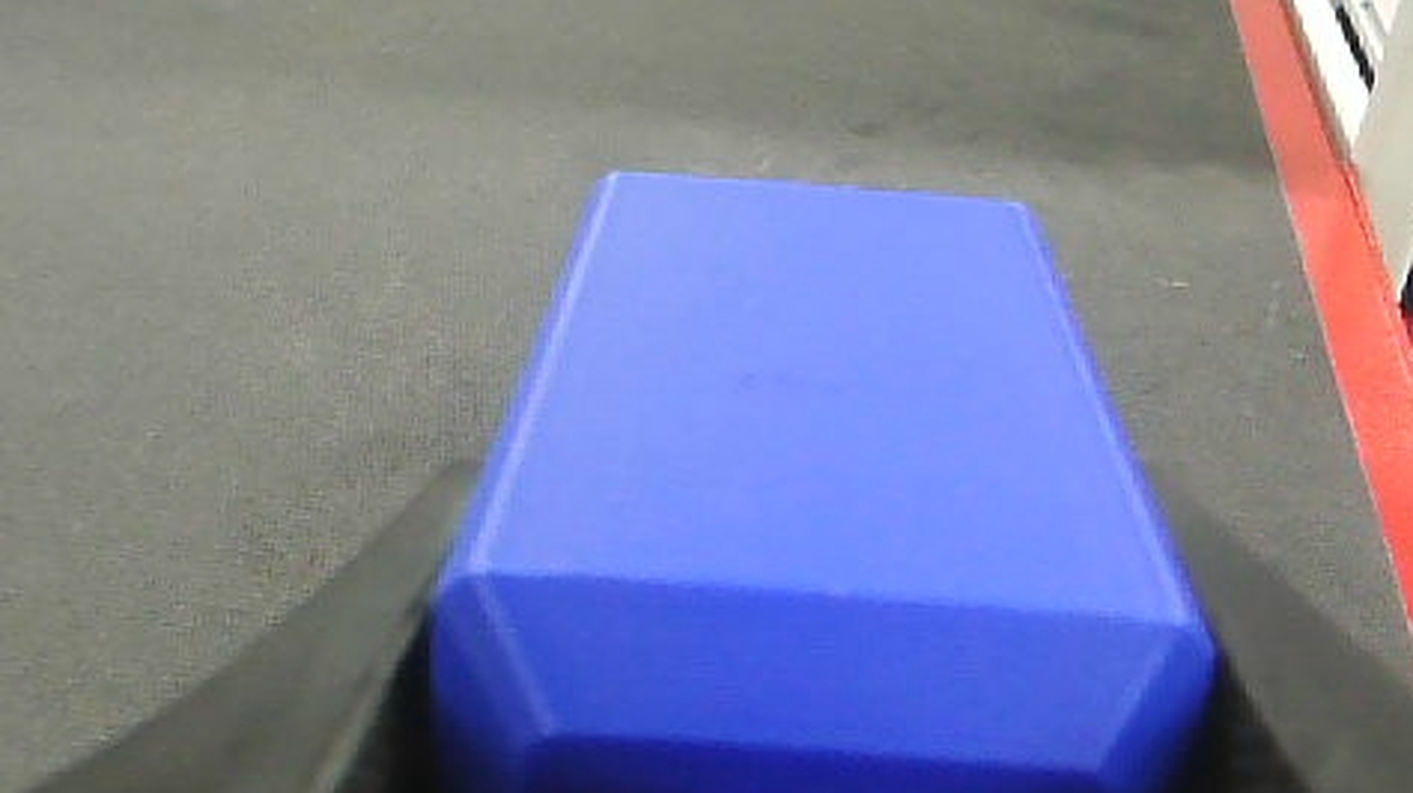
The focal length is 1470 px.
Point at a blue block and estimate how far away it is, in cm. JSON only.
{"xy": [815, 609], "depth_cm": 8.6}
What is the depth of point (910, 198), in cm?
15.2
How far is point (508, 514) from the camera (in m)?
0.091
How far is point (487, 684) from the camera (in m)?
0.087
